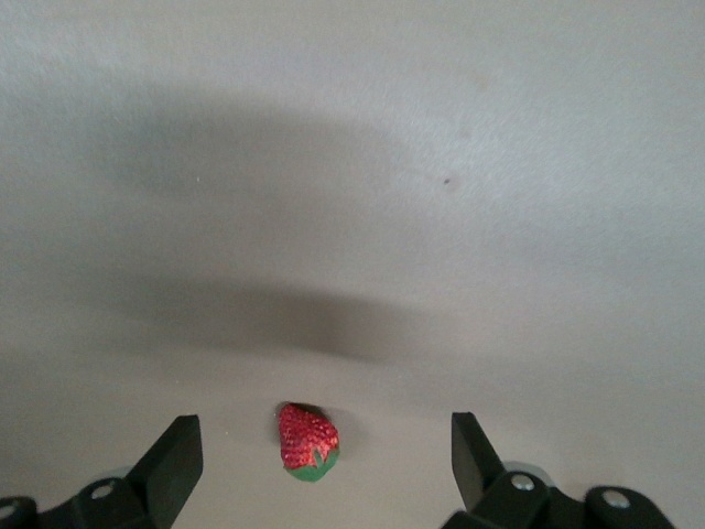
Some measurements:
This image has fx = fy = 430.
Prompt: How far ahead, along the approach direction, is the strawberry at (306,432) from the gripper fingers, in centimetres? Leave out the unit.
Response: 4.4

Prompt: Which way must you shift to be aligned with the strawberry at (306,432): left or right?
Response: left

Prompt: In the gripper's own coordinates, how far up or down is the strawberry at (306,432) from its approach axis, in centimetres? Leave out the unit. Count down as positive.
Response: 2.8

